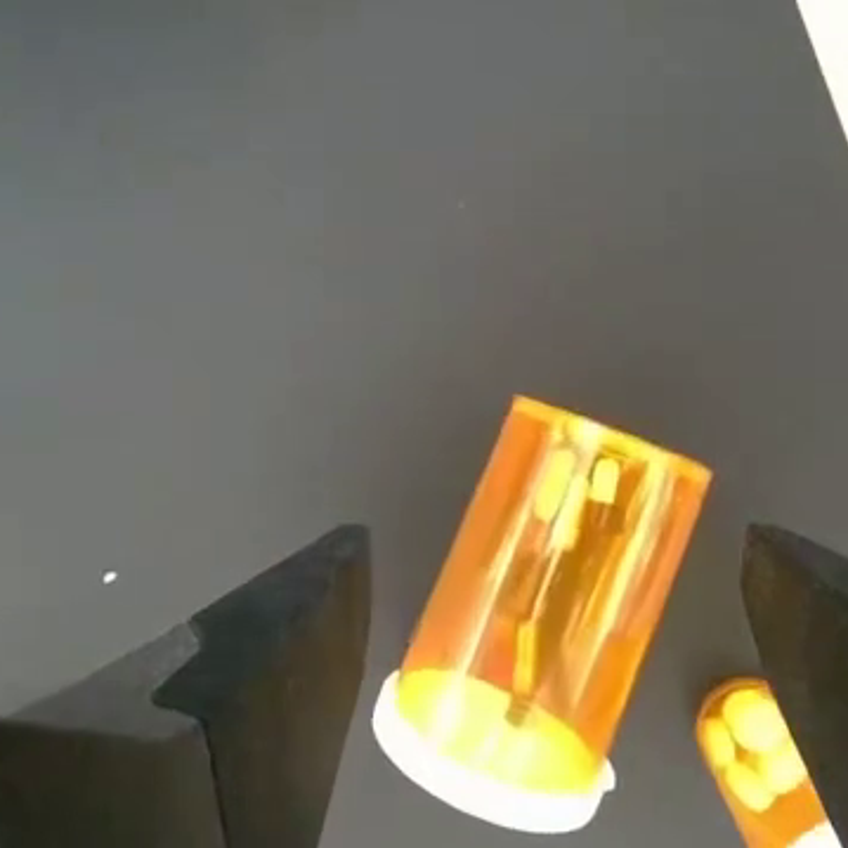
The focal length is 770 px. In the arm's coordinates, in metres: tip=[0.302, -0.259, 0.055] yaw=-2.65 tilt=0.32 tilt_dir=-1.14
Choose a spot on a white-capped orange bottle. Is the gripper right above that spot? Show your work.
White-capped orange bottle: at (556, 582)
Going straight down, the gripper lands at: (546, 555)
Gap right in the picture ≈ 0.001 m
Gap up in the picture ≈ -0.004 m
Picture right, in the arm's axes = (cos(yaw), sin(yaw)) = (cos(-2.65), sin(-2.65)) = (-0.882, -0.472)
Picture up, in the arm's axes = (-sin(yaw), cos(yaw)) = (0.472, -0.882)
Move = gap right × picture right + gap up × picture up = 0.001 × (-0.882, -0.472) + (-0.004) × (0.472, -0.882) = (-0.003, 0.003) m
Goal = tip + move = (0.302, -0.259) + (-0.003, 0.003) = (0.299, -0.256) m
Distance to move = √((-0.003)² + 0.003²) = 0.004 m
Lined up (within 0.02 m)? 0.004 < 0.02, so yes
